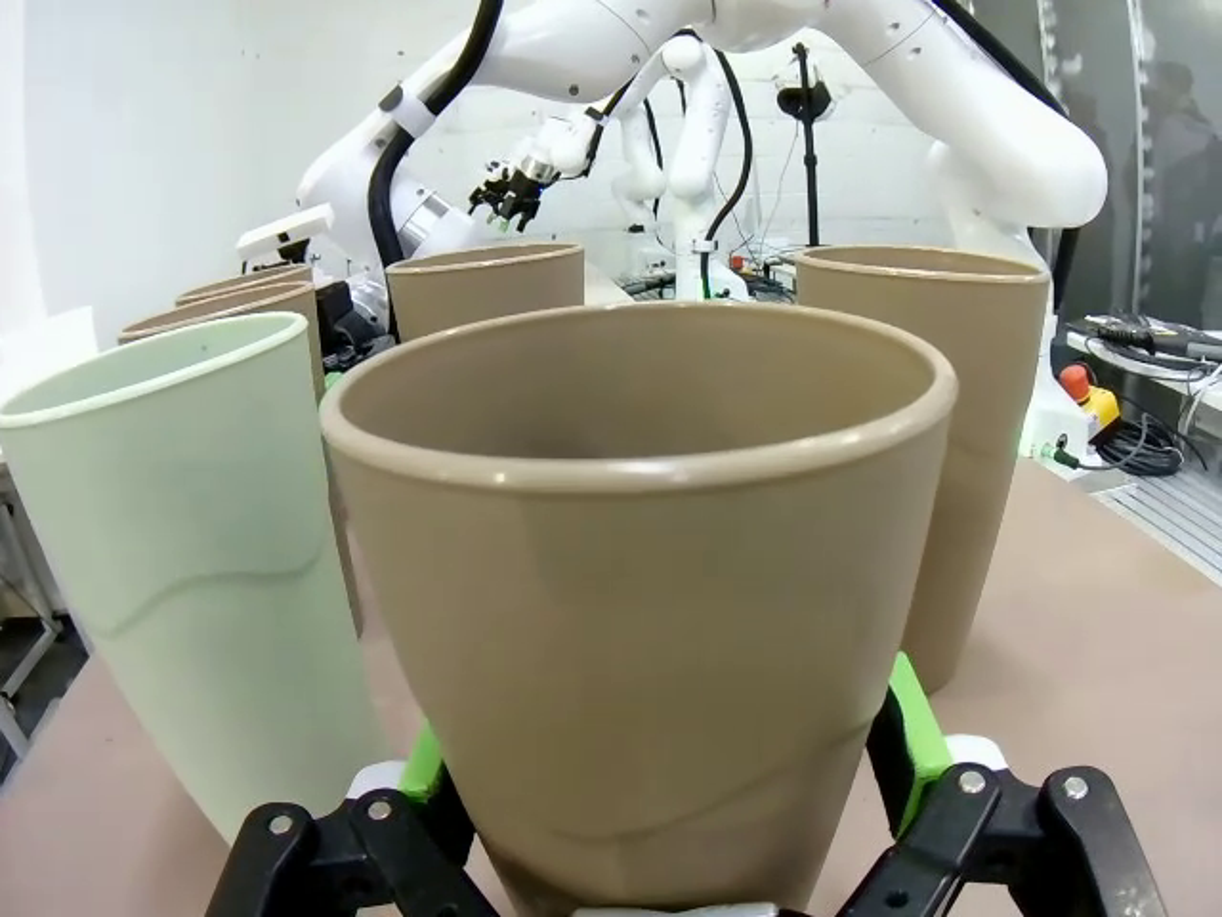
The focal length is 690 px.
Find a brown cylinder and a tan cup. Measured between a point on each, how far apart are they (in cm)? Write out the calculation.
Brown cylinder: at (478, 285), depth ≈ 25.5 cm
Tan cup: at (642, 524), depth ≈ 5.9 cm
Gap across the image ≈ 9.3 cm
Depth gap = 25.5 − 5.9 = 19.6 cm
Total distance = √(gap across the image² + depth gap²) = √(9.3² + 19.6²) = 21.7 cm
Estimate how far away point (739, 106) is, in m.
1.56
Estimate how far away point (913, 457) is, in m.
0.07
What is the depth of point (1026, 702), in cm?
22.7
